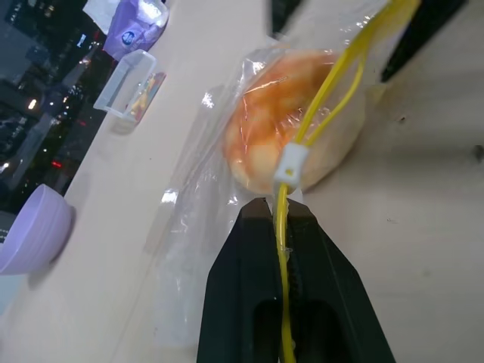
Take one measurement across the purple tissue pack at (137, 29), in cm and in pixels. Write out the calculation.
Physical size ~ 9.2 cm
Endpoints: (112, 19), (158, 38)
Size in pixels = sqrt((158 - 112)**2 + (38 - 19)**2) = 50 px
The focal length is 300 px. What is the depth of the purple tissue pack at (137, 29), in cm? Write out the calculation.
Depth = focal length * physical size / size in pixels = 300 * 9.2 / 50 = 55.2 cm
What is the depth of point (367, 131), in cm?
16.3
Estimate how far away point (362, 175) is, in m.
0.155
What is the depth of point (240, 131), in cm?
17.2
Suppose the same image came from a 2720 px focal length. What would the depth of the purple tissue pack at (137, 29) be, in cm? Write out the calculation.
Depth = focal length * physical size / size in pixels = 2720 * 9.2 / 50 = 500.5 cm
